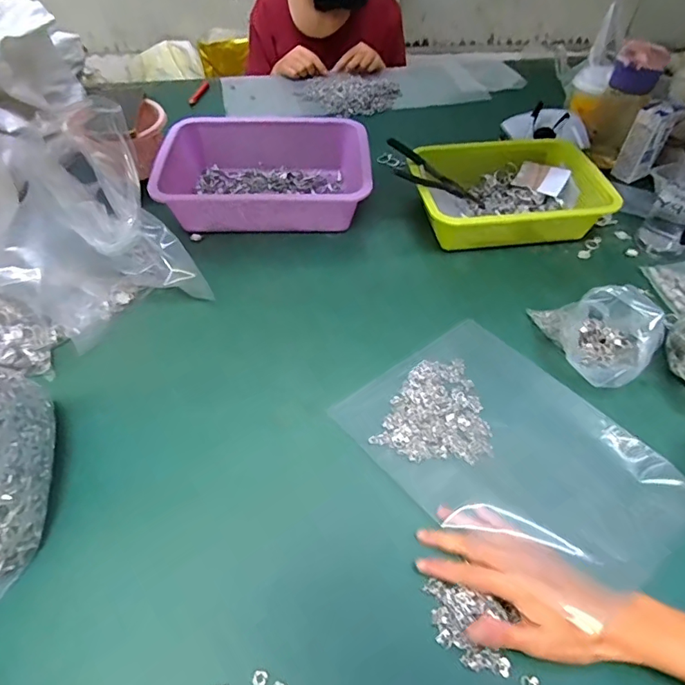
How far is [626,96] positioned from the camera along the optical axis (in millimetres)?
768

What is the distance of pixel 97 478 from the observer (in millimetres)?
450

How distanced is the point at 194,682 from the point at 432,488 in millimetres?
245

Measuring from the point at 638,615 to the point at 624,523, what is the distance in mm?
81

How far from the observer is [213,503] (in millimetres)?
439

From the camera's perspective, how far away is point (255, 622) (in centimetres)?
38.1

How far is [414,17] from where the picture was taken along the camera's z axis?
1.729m

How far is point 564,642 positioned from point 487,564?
0.071 meters

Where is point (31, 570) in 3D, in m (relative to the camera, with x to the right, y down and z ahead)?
(-0.261, 0.191, 0.403)

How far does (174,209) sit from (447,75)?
2.384 feet

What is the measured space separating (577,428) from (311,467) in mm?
272

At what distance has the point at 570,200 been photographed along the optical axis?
28.09 inches

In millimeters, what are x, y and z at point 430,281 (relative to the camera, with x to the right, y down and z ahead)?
(117, -81, 640)

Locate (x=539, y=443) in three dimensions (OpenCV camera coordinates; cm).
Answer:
(19.6, 10.1, 47.7)

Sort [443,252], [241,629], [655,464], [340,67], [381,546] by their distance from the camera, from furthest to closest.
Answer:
1. [340,67]
2. [443,252]
3. [655,464]
4. [381,546]
5. [241,629]

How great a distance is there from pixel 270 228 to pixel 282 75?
0.541 metres

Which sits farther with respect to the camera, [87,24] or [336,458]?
[87,24]

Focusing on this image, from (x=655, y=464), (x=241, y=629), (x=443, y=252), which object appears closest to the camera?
(x=241, y=629)

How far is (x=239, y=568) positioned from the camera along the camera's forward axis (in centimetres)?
40.5

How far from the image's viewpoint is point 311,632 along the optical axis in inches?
14.78

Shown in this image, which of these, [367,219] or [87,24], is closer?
[367,219]

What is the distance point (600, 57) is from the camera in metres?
0.799

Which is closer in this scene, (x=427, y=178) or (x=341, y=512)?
(x=341, y=512)
